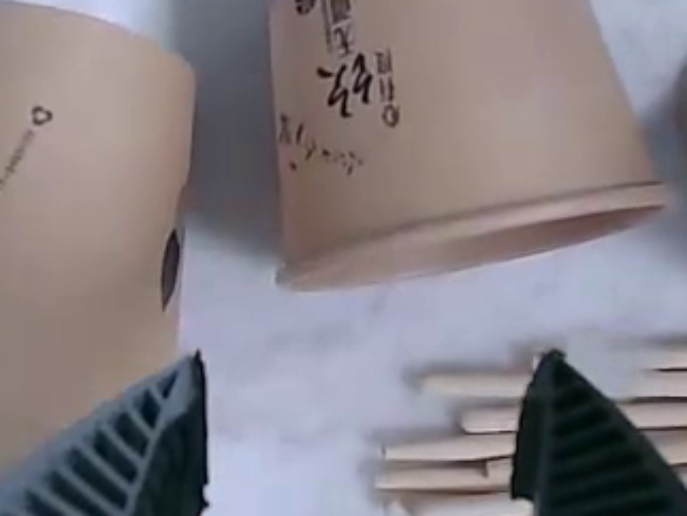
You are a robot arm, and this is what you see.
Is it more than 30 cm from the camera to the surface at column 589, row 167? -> Nope
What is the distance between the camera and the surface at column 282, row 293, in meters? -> Maybe 0.212 m.
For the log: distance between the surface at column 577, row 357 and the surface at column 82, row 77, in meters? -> They're about 0.123 m apart.
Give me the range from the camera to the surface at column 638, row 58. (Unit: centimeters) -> It's roughly 21.8 cm from the lens.
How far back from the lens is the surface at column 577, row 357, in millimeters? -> Approximately 218 mm.
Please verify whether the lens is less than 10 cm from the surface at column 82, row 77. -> Nope
